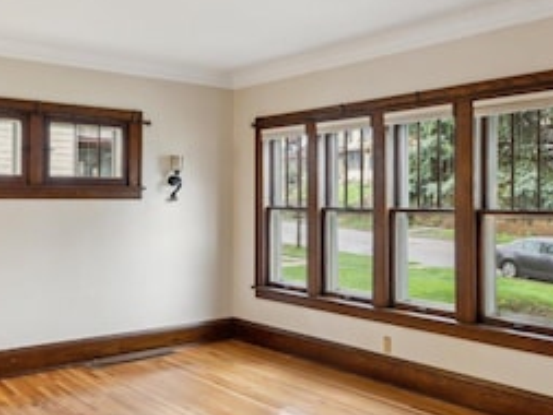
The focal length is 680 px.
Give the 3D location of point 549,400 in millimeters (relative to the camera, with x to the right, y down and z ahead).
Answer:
(1724, 1220, 4091)

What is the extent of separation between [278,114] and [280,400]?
2.79 meters

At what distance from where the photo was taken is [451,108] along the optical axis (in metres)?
4.82

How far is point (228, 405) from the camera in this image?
4.96m

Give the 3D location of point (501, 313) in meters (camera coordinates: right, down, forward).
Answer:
(1.59, 0.74, 4.60)

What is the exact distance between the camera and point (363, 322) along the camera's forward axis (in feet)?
18.4

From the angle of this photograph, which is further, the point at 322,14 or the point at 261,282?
the point at 261,282

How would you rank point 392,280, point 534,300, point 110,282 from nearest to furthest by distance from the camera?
point 534,300, point 392,280, point 110,282

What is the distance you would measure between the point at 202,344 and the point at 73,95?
8.68 ft

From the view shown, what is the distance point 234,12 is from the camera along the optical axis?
4790mm

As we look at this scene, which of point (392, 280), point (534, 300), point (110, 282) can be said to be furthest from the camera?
point (110, 282)

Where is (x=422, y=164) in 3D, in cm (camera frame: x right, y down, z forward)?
(116, -33, 521)

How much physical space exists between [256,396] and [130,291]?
78.8 inches

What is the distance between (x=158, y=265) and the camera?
6.78 m

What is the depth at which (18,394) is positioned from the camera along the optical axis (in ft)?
17.9

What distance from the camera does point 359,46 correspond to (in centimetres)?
558

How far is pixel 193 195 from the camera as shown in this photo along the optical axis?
22.9 ft

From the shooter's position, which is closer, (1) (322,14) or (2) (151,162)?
(1) (322,14)

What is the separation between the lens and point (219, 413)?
477cm

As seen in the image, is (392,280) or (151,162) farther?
(151,162)

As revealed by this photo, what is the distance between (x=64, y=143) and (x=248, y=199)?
5.88 feet

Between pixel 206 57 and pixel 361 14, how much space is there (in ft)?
6.69

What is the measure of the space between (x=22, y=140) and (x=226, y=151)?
194 centimetres
